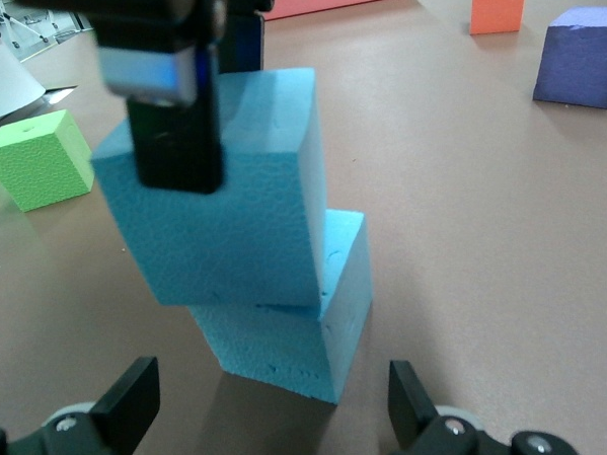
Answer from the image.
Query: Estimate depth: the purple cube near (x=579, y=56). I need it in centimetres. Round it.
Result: Around 31 centimetres
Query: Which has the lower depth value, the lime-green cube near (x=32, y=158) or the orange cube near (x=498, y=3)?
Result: The lime-green cube
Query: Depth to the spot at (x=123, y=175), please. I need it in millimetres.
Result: Around 101 millimetres
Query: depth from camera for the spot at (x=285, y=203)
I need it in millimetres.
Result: Around 102 millimetres
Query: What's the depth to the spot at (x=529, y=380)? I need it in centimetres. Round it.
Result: Around 16 centimetres
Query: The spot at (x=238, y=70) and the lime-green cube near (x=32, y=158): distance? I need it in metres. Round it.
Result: Around 0.26 metres
